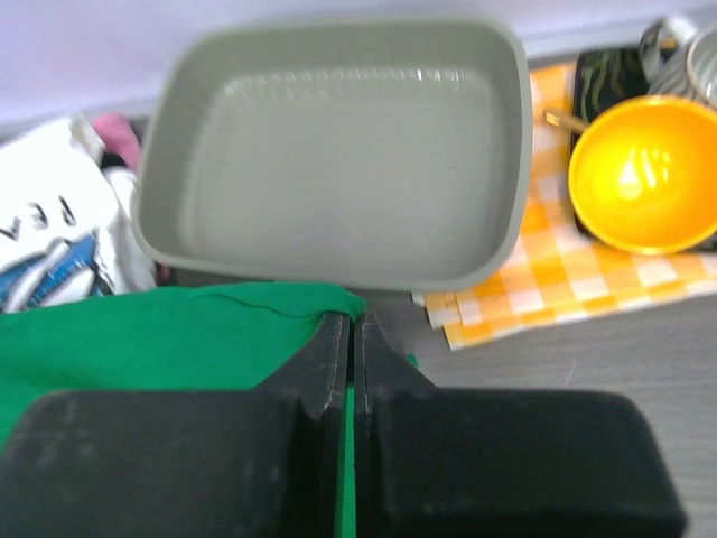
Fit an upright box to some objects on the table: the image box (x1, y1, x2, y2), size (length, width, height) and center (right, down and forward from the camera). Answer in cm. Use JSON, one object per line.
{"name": "gray plastic bin", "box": [133, 17, 532, 290], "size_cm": [35.1, 25.0, 7.2], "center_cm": [-3.0, -10.5, 41.7]}

